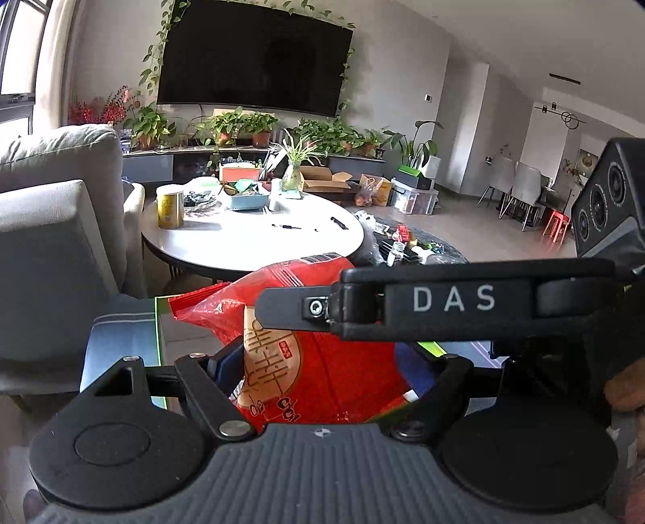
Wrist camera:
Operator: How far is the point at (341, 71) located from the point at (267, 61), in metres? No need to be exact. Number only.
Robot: 0.72
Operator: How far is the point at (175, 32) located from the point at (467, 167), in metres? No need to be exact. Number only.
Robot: 4.10
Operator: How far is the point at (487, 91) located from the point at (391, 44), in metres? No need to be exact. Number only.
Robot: 1.98
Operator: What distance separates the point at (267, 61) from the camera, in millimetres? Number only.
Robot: 2041
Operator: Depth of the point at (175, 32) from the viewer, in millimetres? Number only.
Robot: 1537
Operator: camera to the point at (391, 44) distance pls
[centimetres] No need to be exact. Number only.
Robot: 246
